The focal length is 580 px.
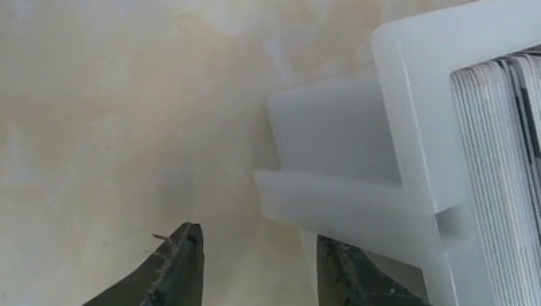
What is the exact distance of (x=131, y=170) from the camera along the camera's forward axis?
0.15 meters

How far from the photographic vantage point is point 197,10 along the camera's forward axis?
6.27 inches

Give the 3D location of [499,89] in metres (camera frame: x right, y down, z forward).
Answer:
(0.039, -0.011, 0.100)

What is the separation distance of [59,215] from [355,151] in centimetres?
7.6

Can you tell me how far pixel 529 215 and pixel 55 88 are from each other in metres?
0.11

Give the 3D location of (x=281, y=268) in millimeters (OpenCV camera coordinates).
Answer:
(3, 34, 172)

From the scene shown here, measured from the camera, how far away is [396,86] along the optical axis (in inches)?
3.72

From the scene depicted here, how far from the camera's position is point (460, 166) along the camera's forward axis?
98 millimetres

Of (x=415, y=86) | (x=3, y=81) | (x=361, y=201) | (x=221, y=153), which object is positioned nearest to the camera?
(x=415, y=86)

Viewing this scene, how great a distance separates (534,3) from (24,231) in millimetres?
123

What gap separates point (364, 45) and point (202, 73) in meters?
0.05

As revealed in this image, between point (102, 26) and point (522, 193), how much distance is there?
10.7cm

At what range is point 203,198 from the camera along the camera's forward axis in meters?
0.16

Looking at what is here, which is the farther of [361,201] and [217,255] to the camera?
[217,255]

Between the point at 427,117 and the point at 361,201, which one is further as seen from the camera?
the point at 361,201

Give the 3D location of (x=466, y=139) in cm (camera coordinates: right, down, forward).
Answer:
(3.3, -0.2, 9.8)

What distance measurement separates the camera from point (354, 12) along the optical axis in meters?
0.18

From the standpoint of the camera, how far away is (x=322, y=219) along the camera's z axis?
5.32 inches

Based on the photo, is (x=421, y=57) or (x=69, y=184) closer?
(x=421, y=57)

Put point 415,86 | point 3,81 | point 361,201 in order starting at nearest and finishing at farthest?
point 415,86 < point 361,201 < point 3,81

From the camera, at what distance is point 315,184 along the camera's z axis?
0.14 meters

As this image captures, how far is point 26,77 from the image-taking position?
0.14 m

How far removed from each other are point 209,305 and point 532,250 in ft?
0.29
